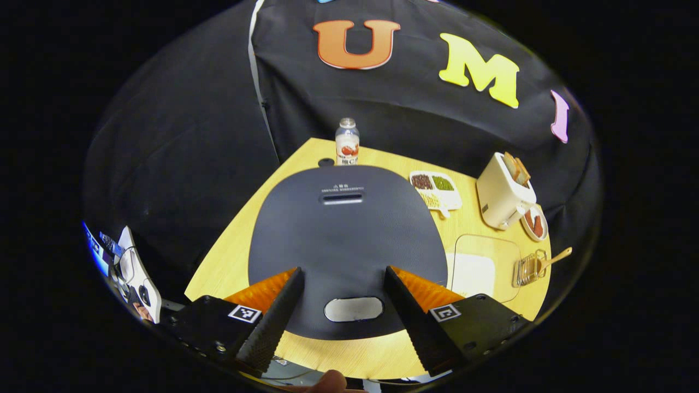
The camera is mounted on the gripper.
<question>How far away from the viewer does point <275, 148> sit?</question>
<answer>88.1 centimeters.</answer>
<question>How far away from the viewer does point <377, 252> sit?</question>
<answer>16.5 centimeters.</answer>
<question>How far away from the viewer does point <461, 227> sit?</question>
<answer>34.6 centimeters.</answer>
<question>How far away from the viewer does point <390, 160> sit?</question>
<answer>54.4 centimeters.</answer>
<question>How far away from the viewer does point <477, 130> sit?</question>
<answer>45.0 centimeters.</answer>
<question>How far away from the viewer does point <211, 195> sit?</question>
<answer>63.4 centimeters.</answer>
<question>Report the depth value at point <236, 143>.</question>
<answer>64.9 centimeters.</answer>
